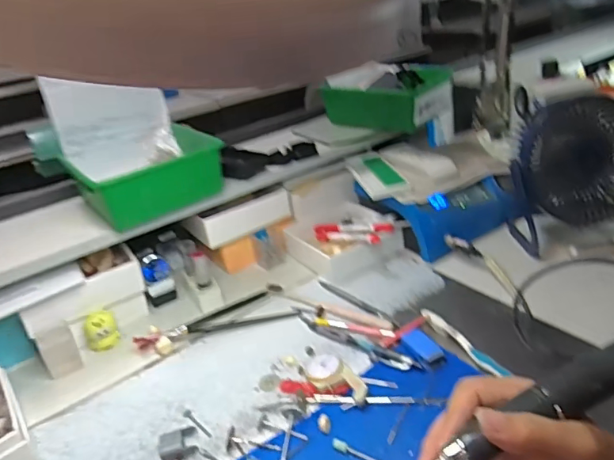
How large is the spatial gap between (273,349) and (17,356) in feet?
0.988

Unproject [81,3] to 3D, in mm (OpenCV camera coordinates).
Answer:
(-84, -85, 178)

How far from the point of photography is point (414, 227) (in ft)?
2.104

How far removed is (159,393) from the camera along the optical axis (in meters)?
0.511

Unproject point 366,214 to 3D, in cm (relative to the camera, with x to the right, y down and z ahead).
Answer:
(8.9, -2.4, 72.1)

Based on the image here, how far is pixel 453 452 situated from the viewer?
0.982ft

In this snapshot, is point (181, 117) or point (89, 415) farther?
point (181, 117)

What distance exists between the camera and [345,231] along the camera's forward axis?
683 mm

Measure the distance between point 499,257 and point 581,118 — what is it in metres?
0.205

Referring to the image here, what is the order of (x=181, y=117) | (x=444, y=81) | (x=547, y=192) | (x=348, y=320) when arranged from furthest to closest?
(x=181, y=117) > (x=444, y=81) > (x=547, y=192) > (x=348, y=320)

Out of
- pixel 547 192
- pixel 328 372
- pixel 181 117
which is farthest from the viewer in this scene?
pixel 181 117

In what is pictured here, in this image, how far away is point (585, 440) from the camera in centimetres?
28.6

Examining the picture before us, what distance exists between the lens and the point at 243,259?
695 millimetres

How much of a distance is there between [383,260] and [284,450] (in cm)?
29.8

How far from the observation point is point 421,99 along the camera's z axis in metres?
0.686

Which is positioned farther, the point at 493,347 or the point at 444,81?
the point at 444,81

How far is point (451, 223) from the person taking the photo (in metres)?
0.654

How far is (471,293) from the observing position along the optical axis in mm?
582

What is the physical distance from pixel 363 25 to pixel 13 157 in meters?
1.535

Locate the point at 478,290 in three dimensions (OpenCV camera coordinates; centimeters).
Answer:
(20.4, 7.0, 57.9)

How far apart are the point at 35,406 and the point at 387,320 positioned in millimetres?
374

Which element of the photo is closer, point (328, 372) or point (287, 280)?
point (328, 372)

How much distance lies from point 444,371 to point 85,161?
1.648 ft
